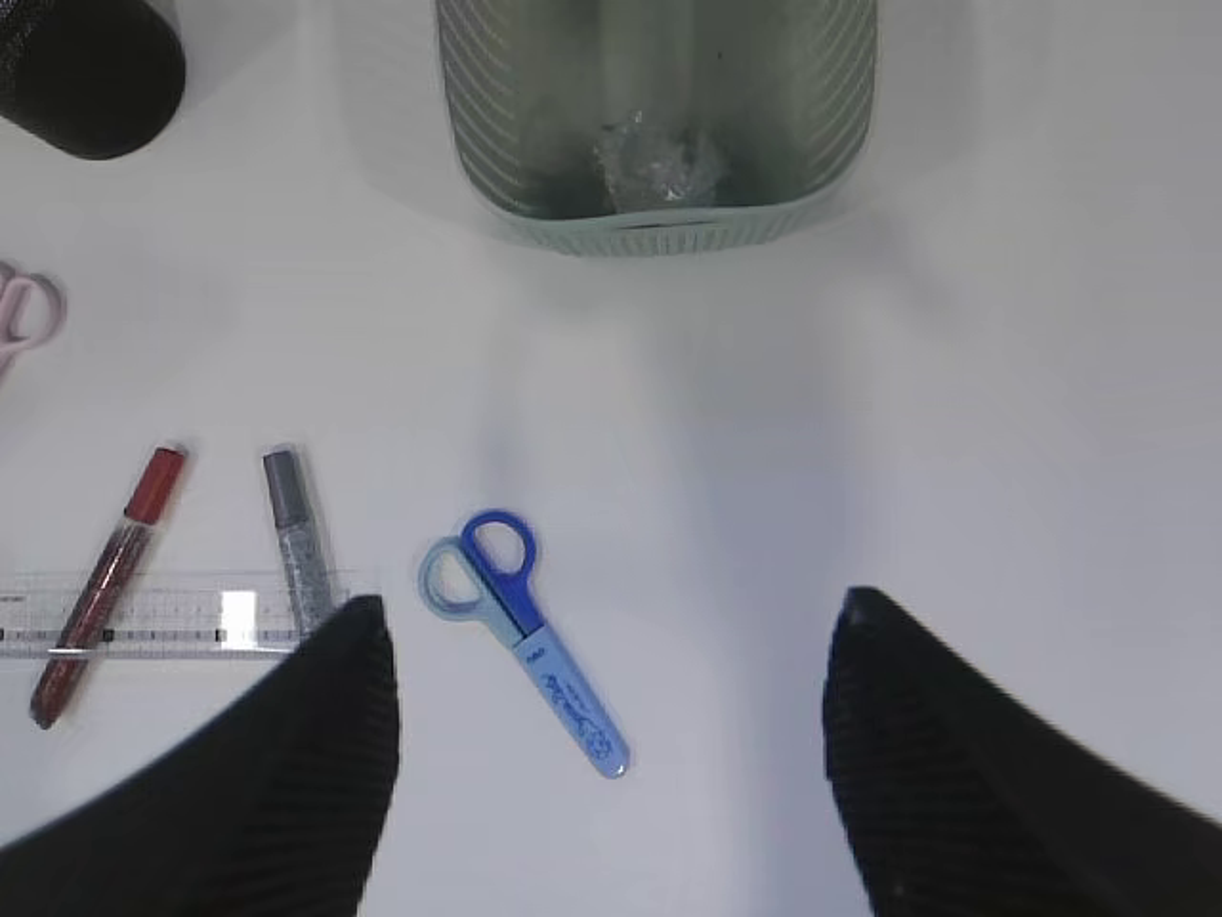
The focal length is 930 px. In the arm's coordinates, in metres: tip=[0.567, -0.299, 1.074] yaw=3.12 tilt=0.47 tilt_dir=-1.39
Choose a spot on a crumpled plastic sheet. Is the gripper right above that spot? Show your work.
Crumpled plastic sheet: at (661, 155)
Going straight down, the gripper lands at: (660, 501)
Error right in the image ≈ 0.001 m
Error up in the image ≈ 0.151 m
Image right, in the arm's axes = (cos(yaw), sin(yaw)) = (cos(3.12), sin(3.12)) = (-1.000, 0.022)
Image up, in the arm's axes = (-sin(yaw), cos(yaw)) = (-0.022, -1.000)
Move = error right × image right + error up × image up = 0.001 × (-1.000, 0.022) + 0.151 × (-0.022, -1.000) = (-0.004, -0.151) m
Target = tip + move = (0.567, -0.299) + (-0.004, -0.151) = (0.563, -0.450) m
Length of the move = √((-0.004)² + (-0.151)²) = 0.151 m
Lined up (within 0.02 m)? 0.151 ≥ 0.02, so no
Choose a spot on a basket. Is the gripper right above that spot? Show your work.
Basket: at (571, 224)
Going straight down, the gripper lands at: (660, 501)
Error right in the image ≈ -0.028 m
Error up in the image ≈ 0.100 m
Image right, in the arm's axes = (cos(yaw), sin(yaw)) = (cos(3.12), sin(3.12)) = (-1.000, 0.022)
Image up, in the arm's axes = (-sin(yaw), cos(yaw)) = (-0.022, -1.000)
Move = error right × image right + error up × image up = -0.028 × (-1.000, 0.022) + 0.100 × (-0.022, -1.000) = (0.026, -0.101) m
Target = tip + move = (0.567, -0.299) + (0.026, -0.101) = (0.593, -0.400) m
Length of the move = √(0.026² + (-0.101)²) = 0.104 m
Lined up (within 0.02 m)? 0.104 ≥ 0.02, so no
